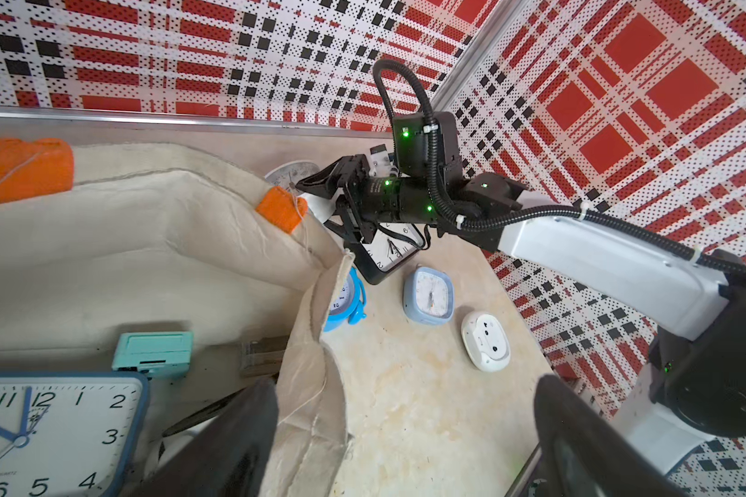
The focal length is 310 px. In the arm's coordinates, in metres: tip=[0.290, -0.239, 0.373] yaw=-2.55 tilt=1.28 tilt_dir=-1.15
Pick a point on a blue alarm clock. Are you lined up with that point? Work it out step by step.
Blue alarm clock: at (347, 308)
Spot straight below the gripper: (230, 494)
Gap right in the image ~ 0.085 m
Gap up in the image ~ 0.203 m
Image right, in the arm's axes = (cos(yaw), sin(yaw)) = (cos(-2.55), sin(-2.55)) = (-0.830, -0.558)
Image up, in the arm's axes = (-sin(yaw), cos(yaw)) = (0.558, -0.830)
Move = gap right * image right + gap up * image up = 0.085 * (-0.830, -0.558) + 0.203 * (0.558, -0.830) = (0.043, -0.216) m
New position = tip + move = (0.290, -0.239) + (0.043, -0.216) = (0.333, -0.455) m
Length of the move = sqrt(0.043**2 + (-0.216)**2) = 0.220 m
Lined up (within 0.02 m)? 0.220 >= 0.02, so no
